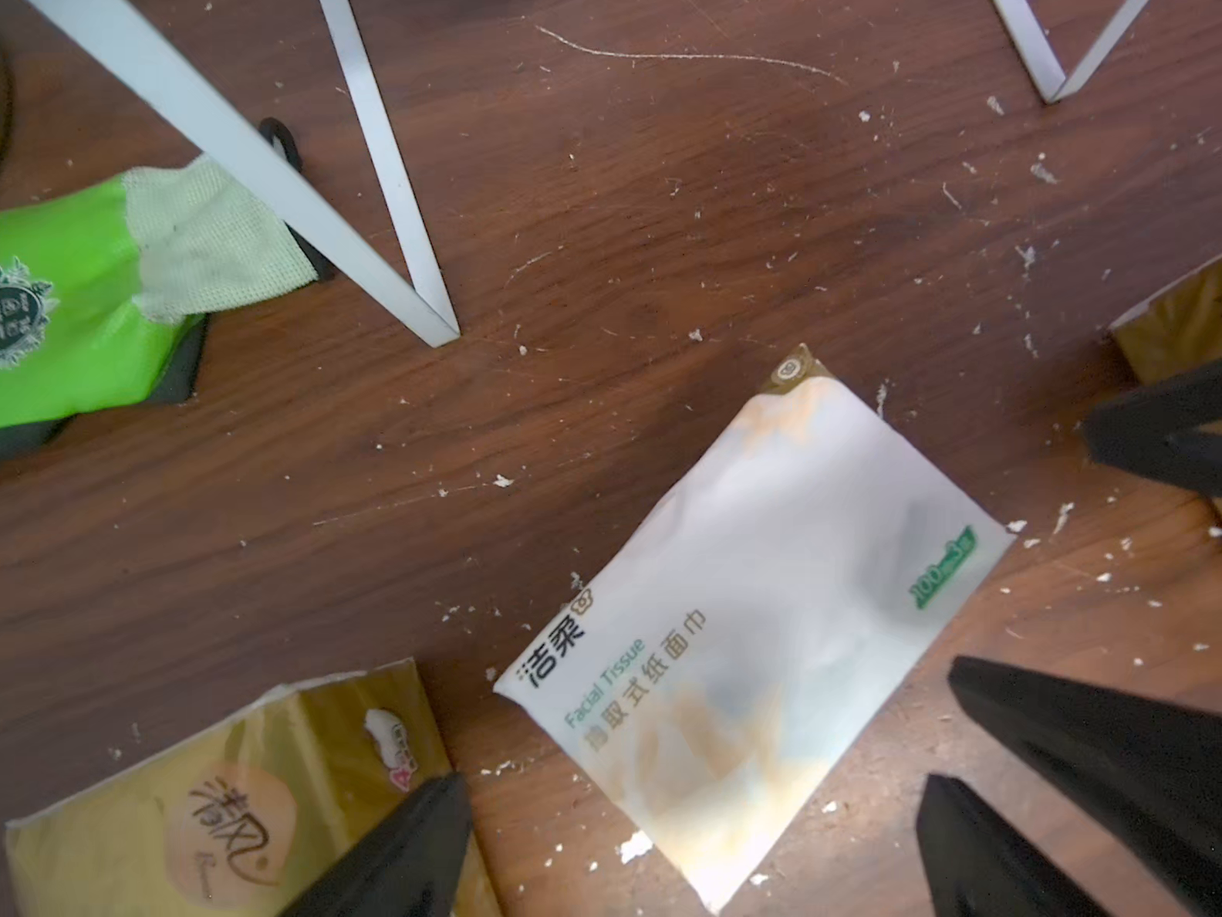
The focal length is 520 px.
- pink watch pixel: No pink watch visible
- estimated width of the white tissue box @ (748,625): 3.2 inches
